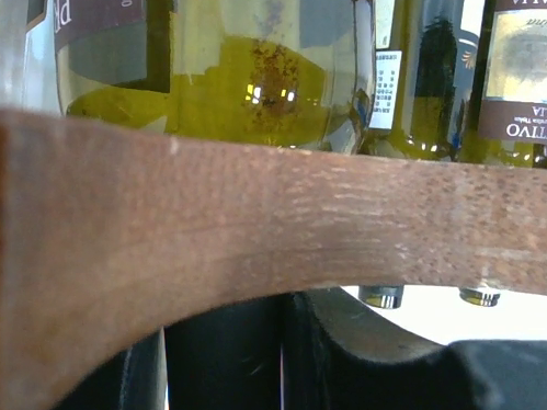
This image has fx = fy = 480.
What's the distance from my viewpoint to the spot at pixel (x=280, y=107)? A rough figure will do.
4 inches

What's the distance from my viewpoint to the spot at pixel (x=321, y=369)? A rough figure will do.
3 inches

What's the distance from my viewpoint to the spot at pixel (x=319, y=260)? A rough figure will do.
3 inches

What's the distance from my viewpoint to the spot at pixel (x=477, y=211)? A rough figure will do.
3 inches

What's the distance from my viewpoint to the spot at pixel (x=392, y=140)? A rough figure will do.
11 inches

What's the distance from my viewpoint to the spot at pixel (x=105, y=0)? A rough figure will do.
3 inches

